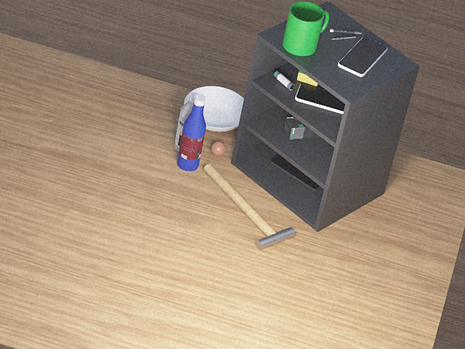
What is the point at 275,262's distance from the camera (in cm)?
476.2

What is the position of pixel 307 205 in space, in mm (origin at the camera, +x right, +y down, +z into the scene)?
(200, 82, 4931)

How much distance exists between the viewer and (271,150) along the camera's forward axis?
5.078 m

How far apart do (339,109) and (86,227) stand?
2.353 ft

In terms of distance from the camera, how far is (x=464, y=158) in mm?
6344

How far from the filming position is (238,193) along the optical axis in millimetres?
4906

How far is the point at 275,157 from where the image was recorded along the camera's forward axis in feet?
16.558

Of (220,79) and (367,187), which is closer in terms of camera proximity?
(367,187)

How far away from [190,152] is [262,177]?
0.210 metres

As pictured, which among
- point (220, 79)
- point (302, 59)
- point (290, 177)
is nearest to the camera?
point (302, 59)

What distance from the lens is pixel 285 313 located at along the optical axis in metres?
4.630

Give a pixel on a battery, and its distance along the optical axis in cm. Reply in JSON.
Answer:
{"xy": [284, 80], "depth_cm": 482.8}

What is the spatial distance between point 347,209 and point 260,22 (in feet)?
6.378

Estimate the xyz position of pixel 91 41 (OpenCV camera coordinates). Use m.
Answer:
(-0.496, -0.468, 6.512)

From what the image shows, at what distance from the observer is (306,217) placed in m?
4.893

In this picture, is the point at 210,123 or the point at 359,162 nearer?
the point at 359,162

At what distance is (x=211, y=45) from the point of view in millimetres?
6602

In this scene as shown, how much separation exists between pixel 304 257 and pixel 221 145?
1.399 ft

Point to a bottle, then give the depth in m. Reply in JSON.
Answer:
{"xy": [192, 137], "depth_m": 4.901}
